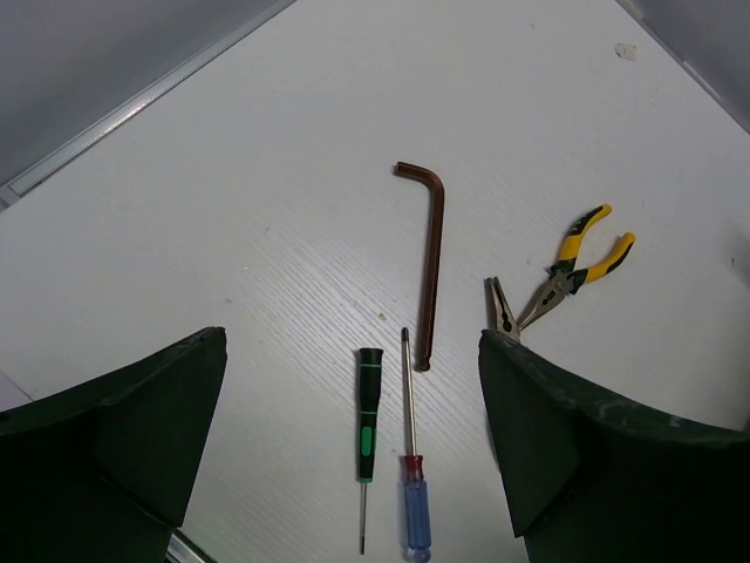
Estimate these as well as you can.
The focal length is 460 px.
Can you tell me whether moving the gripper 10 centimeters forward would bring its fingertips beyond the green-and-black screwdriver at x=367, y=416?
[a] No [b] Yes
[b]
Which direction should the gripper move sideways to line up with the blue-and-red-handled screwdriver at x=414, y=503?
[a] right [b] left
[a]
Do the gripper's fingertips sit more than 18 centimeters away from the brown L-shaped hex key at x=434, y=264, measured in a straight line?
[a] Yes [b] No
[a]
To head to the green-and-black screwdriver at x=367, y=416, should the brown L-shaped hex key at x=434, y=264 move down or up in the image?
[a] up [b] down
[b]
What camera-frame translation would place the green-and-black screwdriver at x=367, y=416 exactly where the blue-and-red-handled screwdriver at x=414, y=503 is (left/right, up/down, forward/back)?
[a] left: 3.5 centimeters, then up: 6.3 centimeters, then back: 0.5 centimeters [b] right: 3.5 centimeters, then down: 6.3 centimeters, then back: 0.5 centimeters [c] right: 3.5 centimeters, then up: 6.3 centimeters, then back: 0.5 centimeters [d] left: 3.5 centimeters, then down: 6.3 centimeters, then back: 0.5 centimeters
[b]
